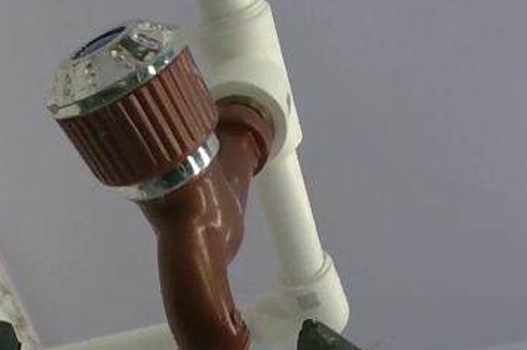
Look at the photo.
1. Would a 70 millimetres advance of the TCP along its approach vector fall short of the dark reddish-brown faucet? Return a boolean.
False
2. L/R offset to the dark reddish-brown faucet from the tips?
Right 7 millimetres.
